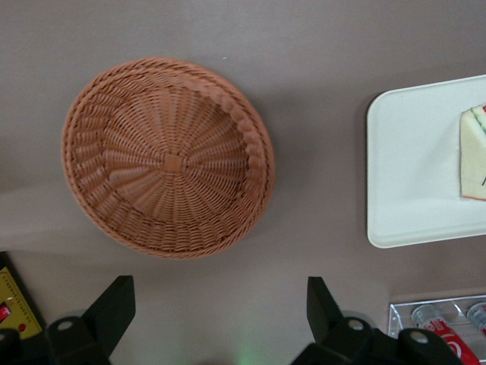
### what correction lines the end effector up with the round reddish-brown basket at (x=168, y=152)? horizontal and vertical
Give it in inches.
4.0 to the left; 2.2 up

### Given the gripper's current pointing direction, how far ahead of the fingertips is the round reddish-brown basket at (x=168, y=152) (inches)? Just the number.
11.4

